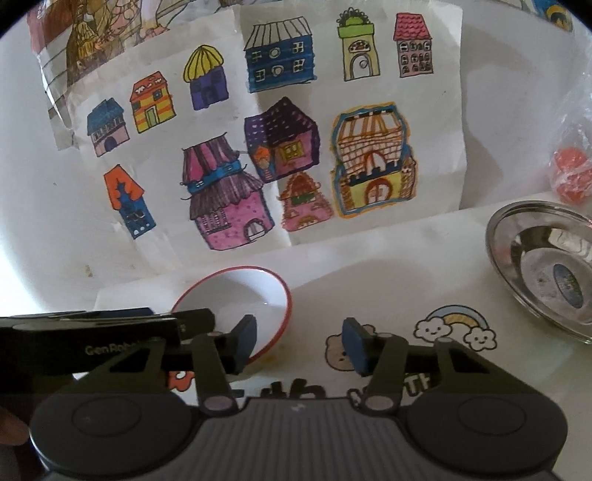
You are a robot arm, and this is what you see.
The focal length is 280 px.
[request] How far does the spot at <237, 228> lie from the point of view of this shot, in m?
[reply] Approx. 0.267 m
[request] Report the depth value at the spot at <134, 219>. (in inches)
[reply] Approx. 9.8 in
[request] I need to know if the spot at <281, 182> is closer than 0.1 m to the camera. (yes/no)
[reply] No
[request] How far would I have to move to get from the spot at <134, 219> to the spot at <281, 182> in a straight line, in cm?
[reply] Approx. 15.9 cm
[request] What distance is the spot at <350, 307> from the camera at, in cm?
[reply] Approx. 19.7 cm
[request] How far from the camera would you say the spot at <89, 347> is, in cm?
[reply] Approx. 8.9 cm
